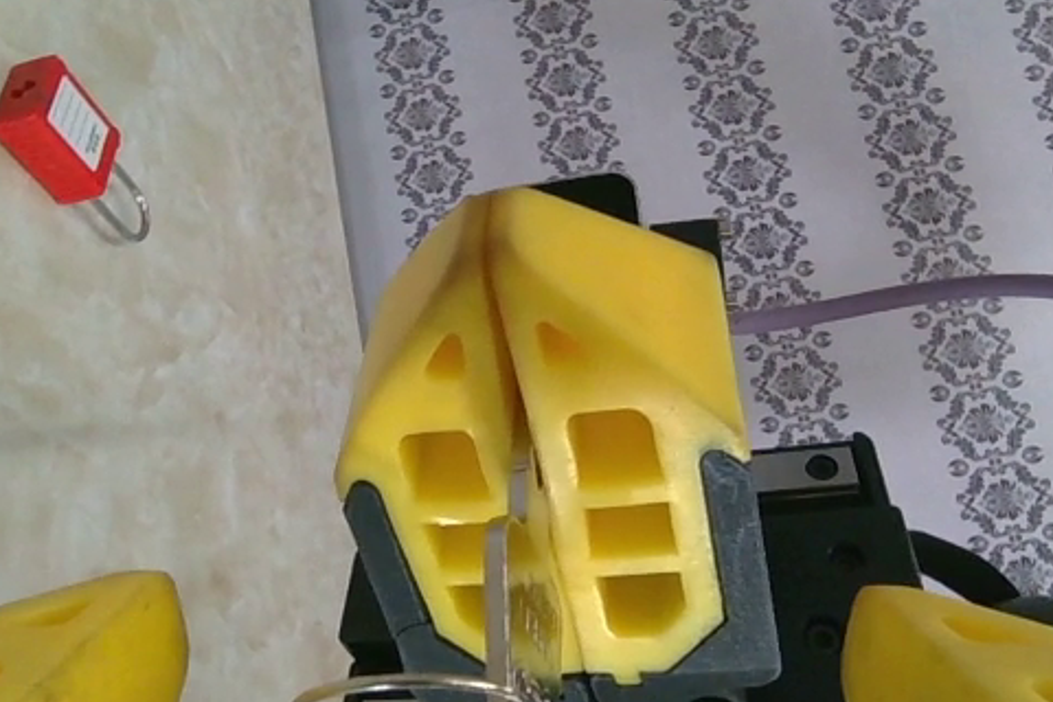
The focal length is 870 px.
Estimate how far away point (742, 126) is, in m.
0.73
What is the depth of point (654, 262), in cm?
11.1
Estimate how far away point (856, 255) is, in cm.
70.7
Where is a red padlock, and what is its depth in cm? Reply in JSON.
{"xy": [49, 123], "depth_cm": 32.6}
